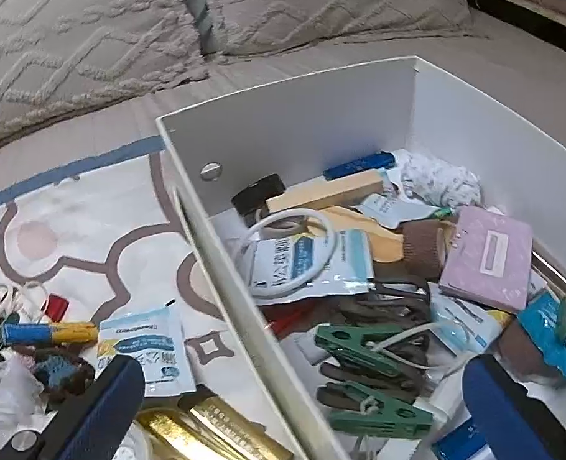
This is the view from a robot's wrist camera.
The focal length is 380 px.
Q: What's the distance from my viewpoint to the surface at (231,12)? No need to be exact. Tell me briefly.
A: Somewhere near 604 mm.
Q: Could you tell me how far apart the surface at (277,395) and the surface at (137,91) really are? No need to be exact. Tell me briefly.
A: Roughly 583 mm.
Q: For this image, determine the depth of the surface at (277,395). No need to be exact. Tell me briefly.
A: 194 mm or so.
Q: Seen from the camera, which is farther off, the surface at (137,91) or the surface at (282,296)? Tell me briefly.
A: The surface at (137,91) is farther.
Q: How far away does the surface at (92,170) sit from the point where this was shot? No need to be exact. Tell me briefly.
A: Around 349 mm.
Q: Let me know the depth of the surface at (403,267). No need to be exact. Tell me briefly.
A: It's 259 mm away.
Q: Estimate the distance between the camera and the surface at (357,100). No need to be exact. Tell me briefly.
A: The depth is 346 mm.
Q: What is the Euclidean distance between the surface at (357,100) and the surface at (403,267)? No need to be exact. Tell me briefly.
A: Roughly 175 mm in a straight line.
